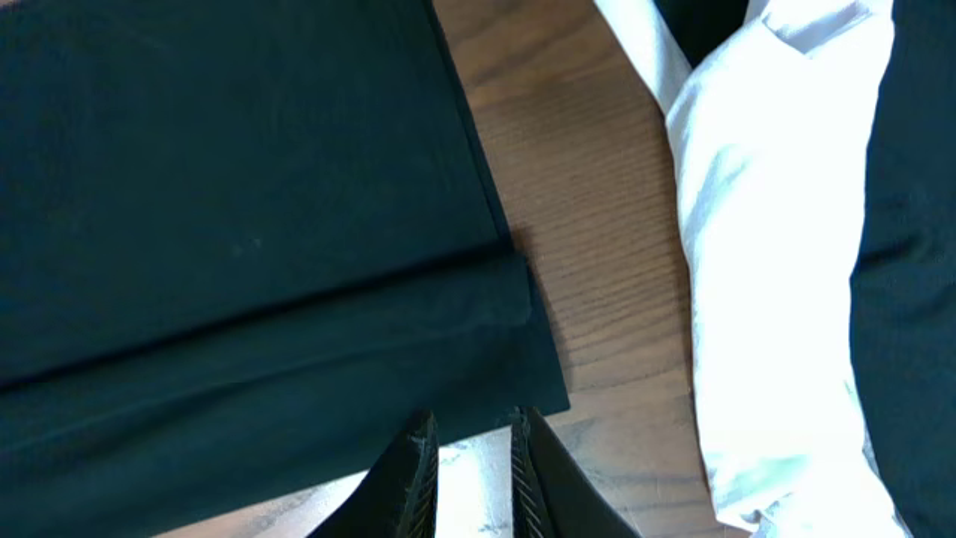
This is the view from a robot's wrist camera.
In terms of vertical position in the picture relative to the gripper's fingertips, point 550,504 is further down.
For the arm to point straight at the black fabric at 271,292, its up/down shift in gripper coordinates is 0.052 m down.
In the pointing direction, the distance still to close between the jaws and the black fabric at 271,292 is 0.163 m.
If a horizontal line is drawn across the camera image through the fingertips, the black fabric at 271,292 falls above it.
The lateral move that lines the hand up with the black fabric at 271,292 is 0.112 m to the left.
